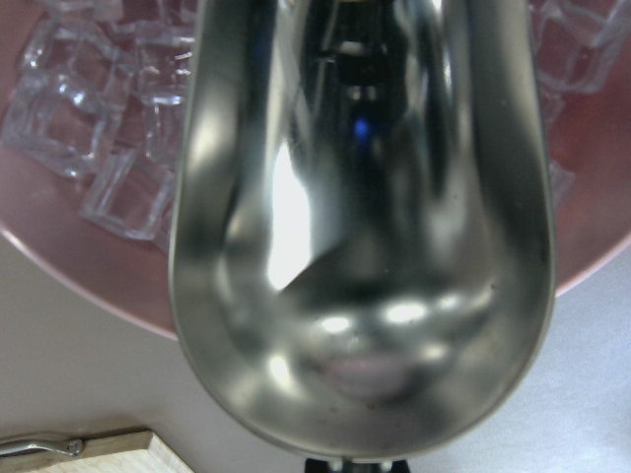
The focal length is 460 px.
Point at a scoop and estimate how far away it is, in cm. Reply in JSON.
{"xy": [362, 248], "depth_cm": 13.8}
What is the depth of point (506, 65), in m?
0.119
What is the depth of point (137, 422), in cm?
36.7
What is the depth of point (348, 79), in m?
0.131
